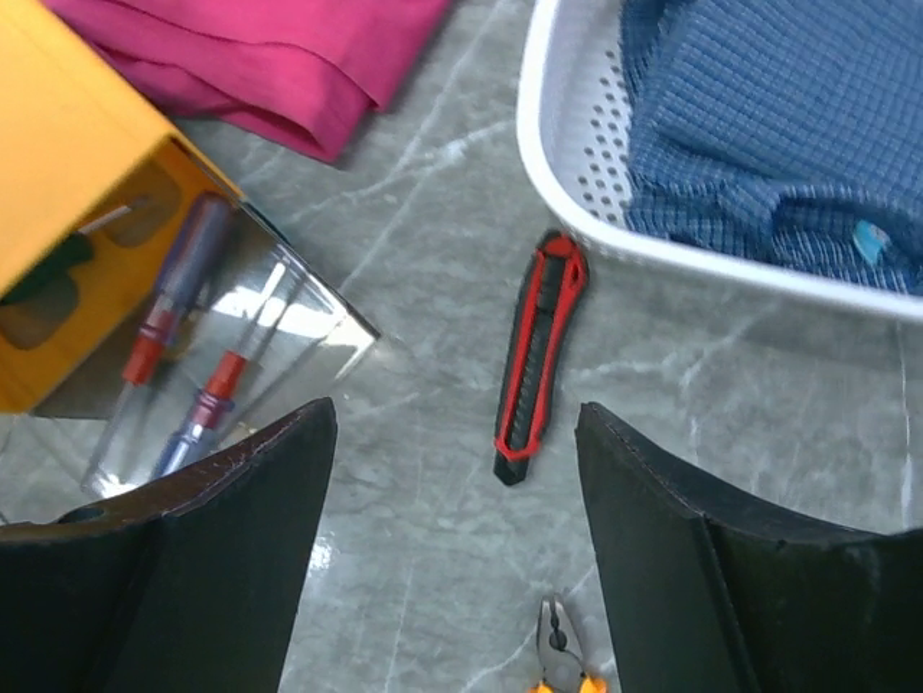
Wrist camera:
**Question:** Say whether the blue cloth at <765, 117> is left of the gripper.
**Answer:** no

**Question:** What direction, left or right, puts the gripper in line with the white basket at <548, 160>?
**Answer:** Right.

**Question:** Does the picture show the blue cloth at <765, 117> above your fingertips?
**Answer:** Yes.

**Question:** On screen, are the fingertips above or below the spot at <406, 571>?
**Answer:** The fingertips appear above the spot at <406, 571> in the photo.

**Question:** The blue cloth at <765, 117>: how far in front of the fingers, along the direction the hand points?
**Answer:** The blue cloth at <765, 117>: 0.232 m.

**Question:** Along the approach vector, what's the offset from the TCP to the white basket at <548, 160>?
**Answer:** 0.182 m forward.

